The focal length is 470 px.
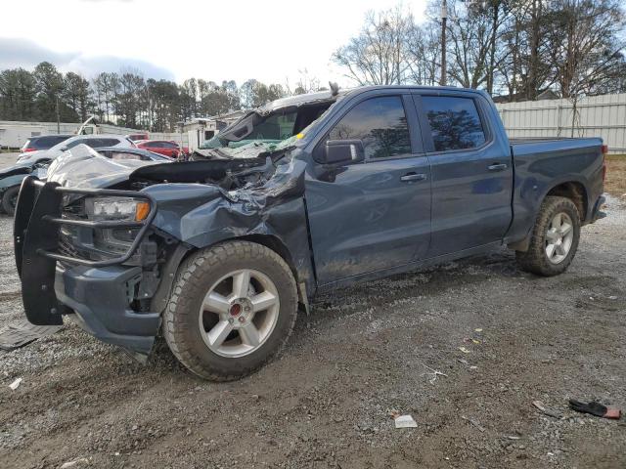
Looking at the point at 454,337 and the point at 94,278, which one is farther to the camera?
the point at 454,337

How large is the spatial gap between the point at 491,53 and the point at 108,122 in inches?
2302

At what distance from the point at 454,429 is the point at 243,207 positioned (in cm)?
174

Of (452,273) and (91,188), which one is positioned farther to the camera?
(452,273)

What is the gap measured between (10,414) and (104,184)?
4.64ft

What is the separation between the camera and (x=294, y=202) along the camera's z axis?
319cm

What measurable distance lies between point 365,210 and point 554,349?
5.49 ft

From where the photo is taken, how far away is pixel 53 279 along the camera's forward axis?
289 cm

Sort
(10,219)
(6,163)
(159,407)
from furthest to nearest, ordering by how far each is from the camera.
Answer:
(6,163)
(10,219)
(159,407)

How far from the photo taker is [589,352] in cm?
334

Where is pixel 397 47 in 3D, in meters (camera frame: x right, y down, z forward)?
(6.91, -15.31, 38.78)

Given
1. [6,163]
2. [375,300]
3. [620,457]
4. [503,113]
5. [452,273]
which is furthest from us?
[6,163]

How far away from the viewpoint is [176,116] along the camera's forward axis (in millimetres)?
74438

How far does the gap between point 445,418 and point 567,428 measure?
618mm

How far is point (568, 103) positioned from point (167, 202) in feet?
71.8

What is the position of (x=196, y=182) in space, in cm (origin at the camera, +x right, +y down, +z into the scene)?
(-81, -36, 329)

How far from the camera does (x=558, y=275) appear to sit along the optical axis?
516 centimetres

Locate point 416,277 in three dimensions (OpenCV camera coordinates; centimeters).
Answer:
(111, 46, 512)

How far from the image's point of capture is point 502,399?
2.76 m

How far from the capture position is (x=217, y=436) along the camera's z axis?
96.7 inches

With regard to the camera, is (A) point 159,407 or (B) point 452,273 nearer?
(A) point 159,407

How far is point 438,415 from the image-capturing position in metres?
2.62

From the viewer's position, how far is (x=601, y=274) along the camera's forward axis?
5188mm
